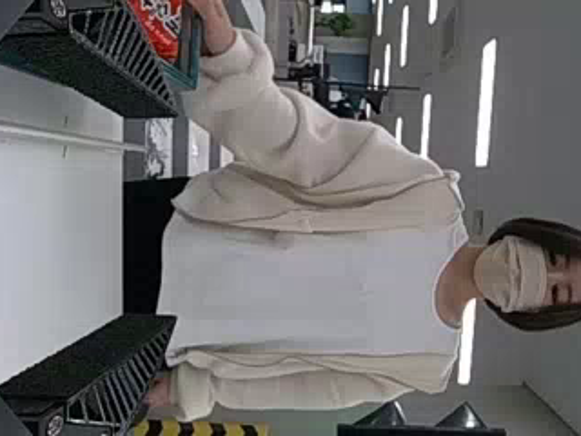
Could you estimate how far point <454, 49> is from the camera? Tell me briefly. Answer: Close to 491 cm.
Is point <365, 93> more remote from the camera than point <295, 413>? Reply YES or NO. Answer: YES.
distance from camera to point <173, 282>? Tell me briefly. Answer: Close to 70 cm.
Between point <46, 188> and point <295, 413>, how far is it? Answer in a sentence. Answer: I get 249 cm.
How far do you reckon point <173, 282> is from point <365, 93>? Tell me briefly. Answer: About 614 cm apart.
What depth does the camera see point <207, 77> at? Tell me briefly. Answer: Around 56 cm.
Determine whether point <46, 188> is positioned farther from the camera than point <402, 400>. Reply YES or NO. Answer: NO.
